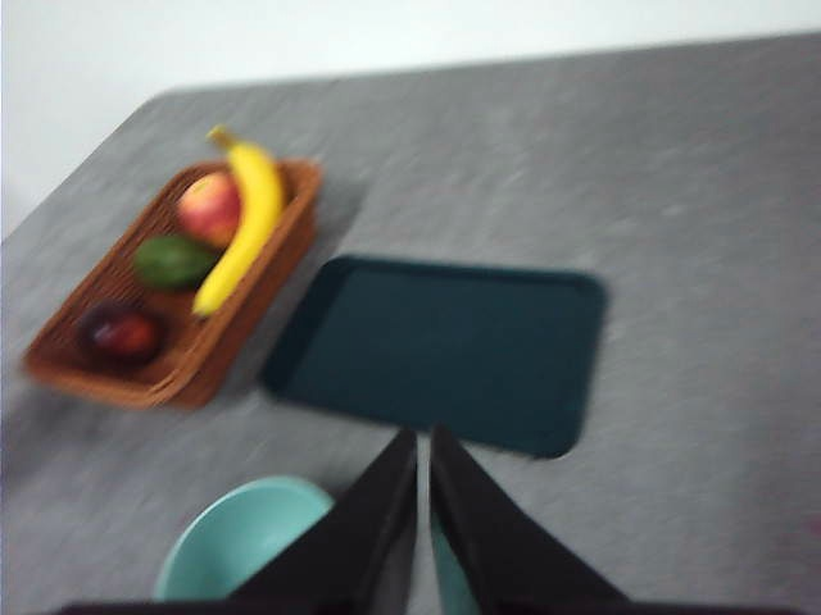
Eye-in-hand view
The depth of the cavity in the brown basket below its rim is 5 centimeters.
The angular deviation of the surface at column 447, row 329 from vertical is 90°.
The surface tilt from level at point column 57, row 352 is 68°.
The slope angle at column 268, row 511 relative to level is 71°.
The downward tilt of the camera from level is 47°.
